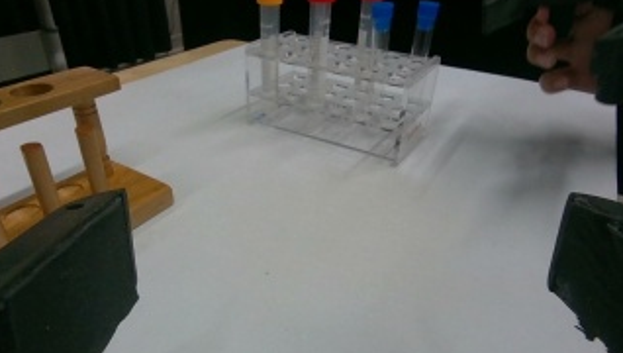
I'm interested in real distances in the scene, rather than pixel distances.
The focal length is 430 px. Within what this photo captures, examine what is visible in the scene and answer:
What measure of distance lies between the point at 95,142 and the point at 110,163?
6.4cm

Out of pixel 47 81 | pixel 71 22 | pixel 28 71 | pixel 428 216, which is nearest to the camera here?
pixel 47 81

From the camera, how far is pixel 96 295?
0.071 meters

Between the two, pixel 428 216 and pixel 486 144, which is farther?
pixel 486 144

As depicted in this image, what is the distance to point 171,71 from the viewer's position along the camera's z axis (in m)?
0.545

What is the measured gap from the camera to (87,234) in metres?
0.069

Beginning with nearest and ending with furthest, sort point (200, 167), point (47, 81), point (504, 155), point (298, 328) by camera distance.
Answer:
point (298, 328), point (47, 81), point (200, 167), point (504, 155)

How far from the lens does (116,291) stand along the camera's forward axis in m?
0.076

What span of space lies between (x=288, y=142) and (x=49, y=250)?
0.326 meters

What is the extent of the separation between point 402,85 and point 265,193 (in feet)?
0.428

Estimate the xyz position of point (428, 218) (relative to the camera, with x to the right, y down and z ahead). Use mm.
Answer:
(80, 29, 294)

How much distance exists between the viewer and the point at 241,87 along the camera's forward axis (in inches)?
19.79

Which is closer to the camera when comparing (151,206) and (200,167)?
(151,206)

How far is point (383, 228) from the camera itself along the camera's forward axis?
11.14 inches

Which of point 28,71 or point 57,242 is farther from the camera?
point 28,71

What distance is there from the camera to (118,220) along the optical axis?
3.07 inches

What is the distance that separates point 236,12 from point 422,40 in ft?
3.901

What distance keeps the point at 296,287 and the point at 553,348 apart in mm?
131

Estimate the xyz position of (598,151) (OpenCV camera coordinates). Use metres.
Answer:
(0.263, -0.022, 0.395)

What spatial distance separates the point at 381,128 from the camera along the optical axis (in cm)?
35.9

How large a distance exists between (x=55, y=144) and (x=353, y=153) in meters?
0.258

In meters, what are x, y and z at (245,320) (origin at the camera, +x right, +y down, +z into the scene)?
(-0.033, 0.073, 0.212)

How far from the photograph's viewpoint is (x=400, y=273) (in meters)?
0.246
